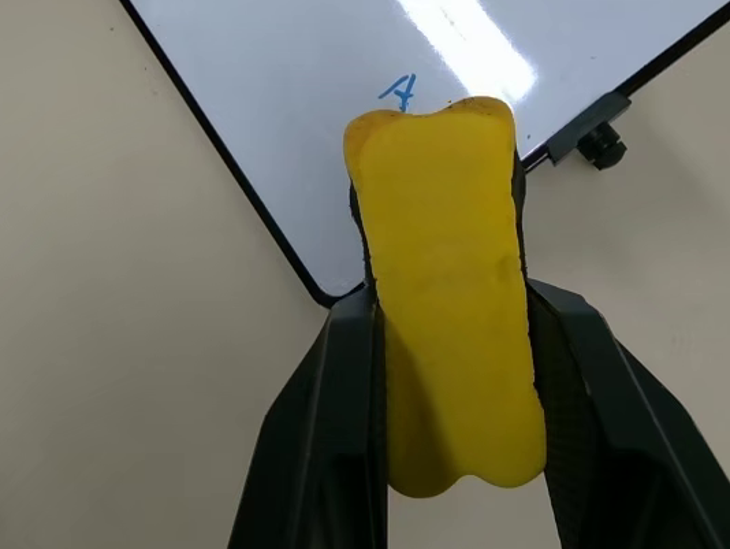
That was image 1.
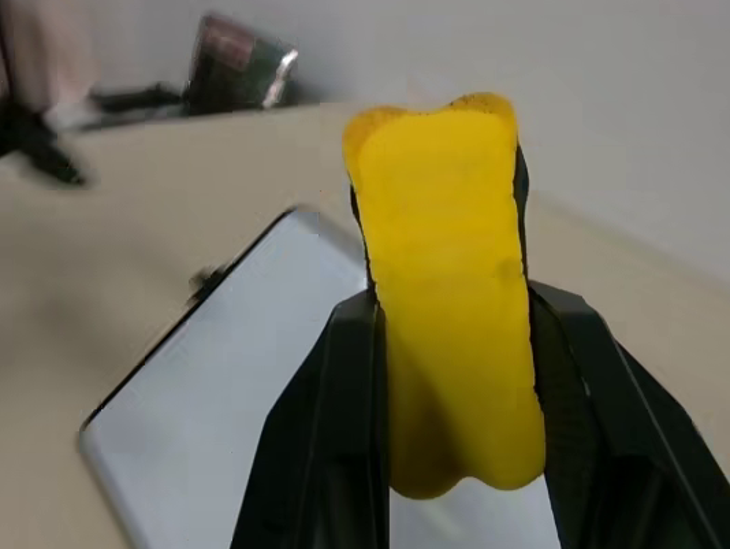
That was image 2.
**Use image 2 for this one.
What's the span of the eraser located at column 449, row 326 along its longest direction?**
About 5.8cm.

